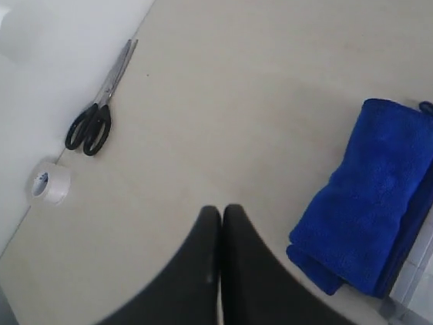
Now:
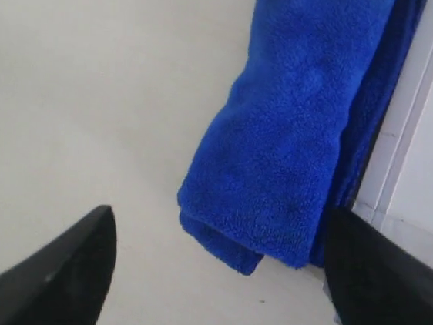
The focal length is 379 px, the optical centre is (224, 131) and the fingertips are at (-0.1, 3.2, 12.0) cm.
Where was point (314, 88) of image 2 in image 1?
[389, 187]
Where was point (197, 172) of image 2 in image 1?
[306, 222]
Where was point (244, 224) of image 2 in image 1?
[336, 259]
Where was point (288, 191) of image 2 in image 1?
[366, 244]
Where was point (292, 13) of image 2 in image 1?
[378, 142]
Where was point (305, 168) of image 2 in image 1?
[378, 232]
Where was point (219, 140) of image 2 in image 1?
[322, 206]
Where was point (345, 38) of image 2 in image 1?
[409, 162]
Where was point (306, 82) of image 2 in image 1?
[384, 183]
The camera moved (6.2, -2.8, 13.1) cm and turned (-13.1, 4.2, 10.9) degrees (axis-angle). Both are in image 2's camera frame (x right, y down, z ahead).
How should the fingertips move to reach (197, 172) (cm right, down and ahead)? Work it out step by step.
Match in image 1: (306, 222)
Lens distortion: small
Corrected for the turn = (306, 222) rotated by (13.1, -4.2, -10.9) degrees = (283, 120)
Disparity in x = 283 − 197 = 86 px
Pixels from centre = 283 − 224 = 59 px
Depth = (focal length × move right − pixels from centre × move ahead) / disparity = (379 × 6.2 − 59 × 13.1) / 86 = (2349.8 − 772.9) / 86 = 1576.9 / 86 = 18.3 cm
Right of the camera = (x − centre x) × depth / focal length = (197 − 224) × 18.3 / 379 = -1.3 cm
Down from the camera = (y − centre y) × depth / focal length = (172 − 131) × 18.3 / 379 = 2.0 cm
From the fingertips = (right, down, depth) − fingertips = (-1.3, 2.0, 18.3) − (-0.1, 3.2, 12.0) = (-1.2, -1.2, 6.3) cm
Between the fingers? no
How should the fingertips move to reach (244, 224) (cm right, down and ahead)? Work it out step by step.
Match in image 1: (336, 259)
Lens distortion: small
Corrected for the turn = (336, 259) rotated by (13.1, -4.2, -10.9) degrees = (315, 148)
Disparity in y = 148 − 224 = -76 px
Pixels from centre = 148 − 131 = 17 px
Depth = (focal length × move down − pixels from centre × move ahead) / disparity = (379 × (-2.8) − 17 × 13.1) / (-76) = (-1061.2 − 222.7) / (-76) = -1283.9 / (-76) = 16.9 cm
Right of the camera = (x − centre x) × depth / focal length = (244 − 224) × 16.9 / 379 = 0.9 cm
Down from the camera = (y − centre y) × depth / focal length = (224 − 131) × 16.9 / 379 = 4.1 cm
From the fingertips = (right, down, depth) − fingertips = (0.9, 4.1, 16.9) − (-0.1, 3.2, 12.0) = (1.0, 0.9, 4.9) cm
Between the fingers? no
